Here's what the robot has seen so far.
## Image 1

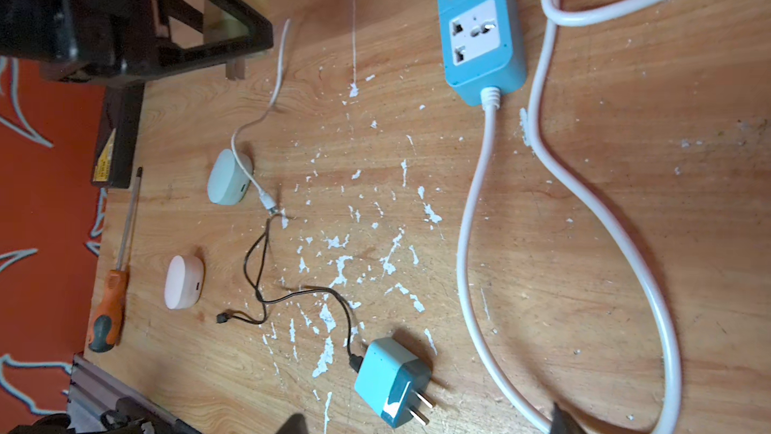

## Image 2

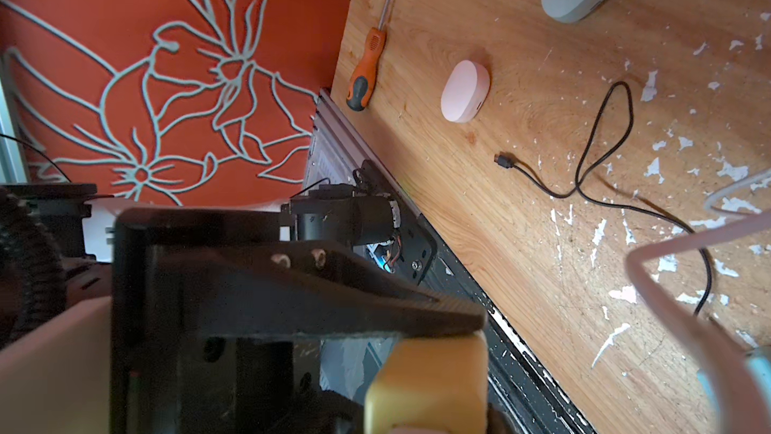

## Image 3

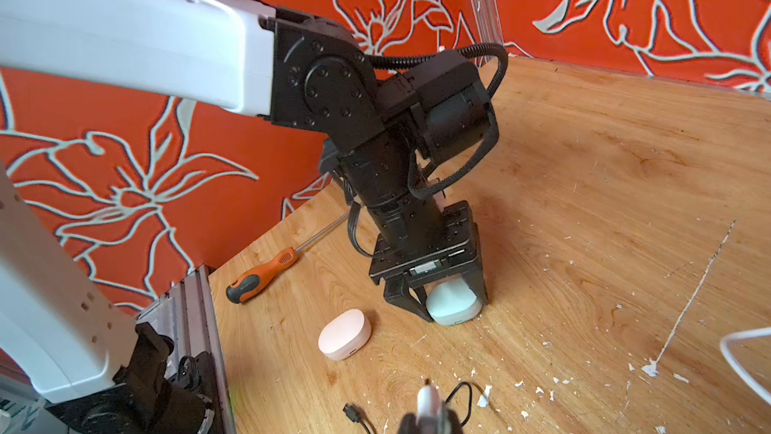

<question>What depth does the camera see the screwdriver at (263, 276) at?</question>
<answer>About 21.3 inches</answer>
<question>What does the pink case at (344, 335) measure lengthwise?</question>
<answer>About 2.4 inches</answer>
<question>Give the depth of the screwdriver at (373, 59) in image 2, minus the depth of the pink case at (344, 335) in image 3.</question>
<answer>4.2 inches</answer>
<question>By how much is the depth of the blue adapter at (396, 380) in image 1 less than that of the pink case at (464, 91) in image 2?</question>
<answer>4.6 inches</answer>
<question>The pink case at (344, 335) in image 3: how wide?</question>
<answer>About 1.7 inches</answer>
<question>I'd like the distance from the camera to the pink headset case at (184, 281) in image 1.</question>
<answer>About 16.5 inches</answer>
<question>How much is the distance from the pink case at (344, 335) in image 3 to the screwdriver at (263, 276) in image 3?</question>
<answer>About 8.3 inches</answer>
